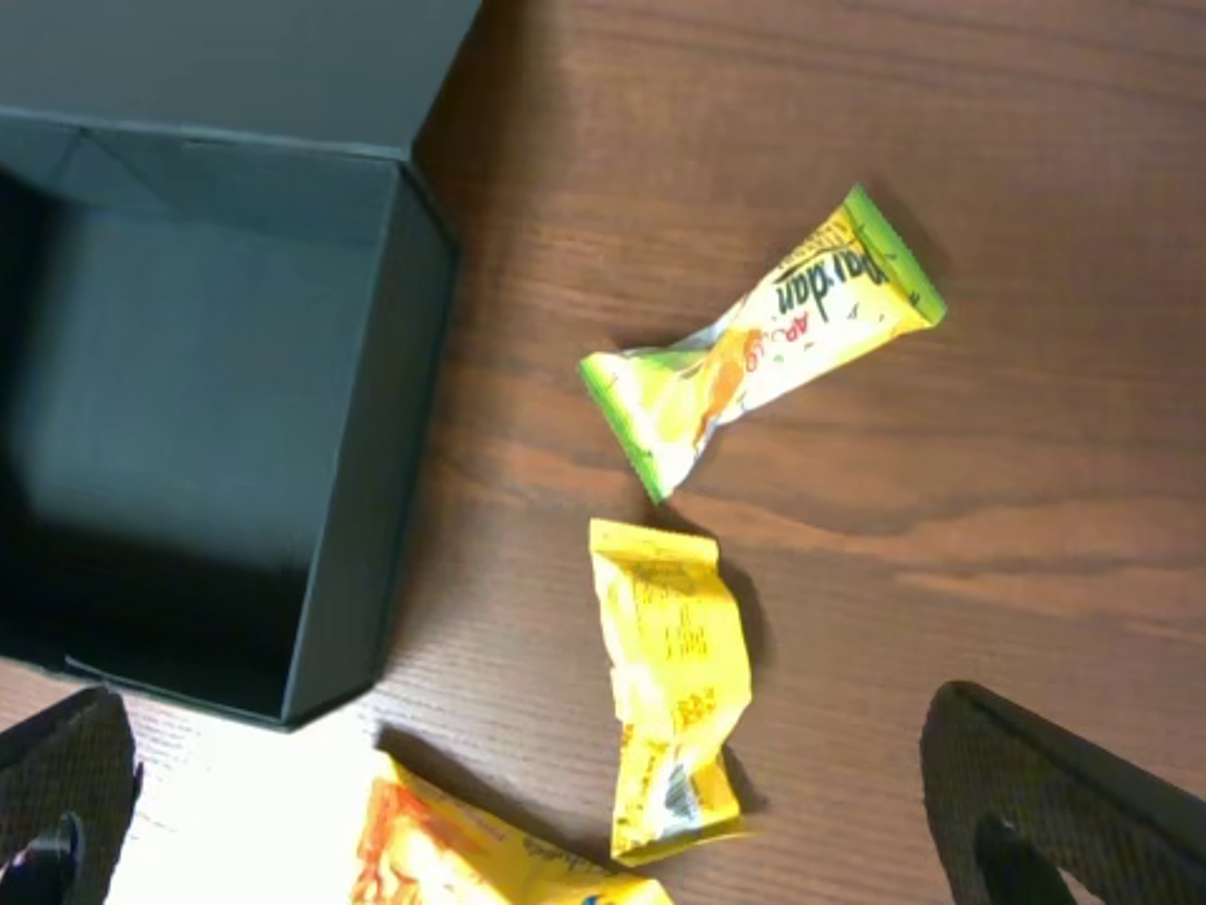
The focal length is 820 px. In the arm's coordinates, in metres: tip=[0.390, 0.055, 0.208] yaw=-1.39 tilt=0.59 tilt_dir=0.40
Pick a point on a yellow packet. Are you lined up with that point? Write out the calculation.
Yellow packet: pixel (669, 614)
Going straight down, the gripper lands at: (598, 630)
Gap right in the picture ~ 0.024 m
Gap up in the picture ~ 0.006 m
Picture right, in the arm's axes = (cos(yaw), sin(yaw)) = (cos(-1.39), sin(-1.39)) = (0.180, -0.984)
Picture up, in the arm's axes = (-sin(yaw), cos(yaw)) = (0.984, 0.180)
Move = gap right * picture right + gap up * picture up = 0.024 * (0.180, -0.984) + 0.006 * (0.984, 0.180) = (0.010, -0.023) m
Goal = tip + move = (0.390, 0.055) + (0.010, -0.023) = (0.400, 0.032) m
Length of the move = sqrt(0.010**2 + (-0.023)**2) = 0.025 m
Lined up (within 0.02 m)? 0.025 >= 0.02, so no
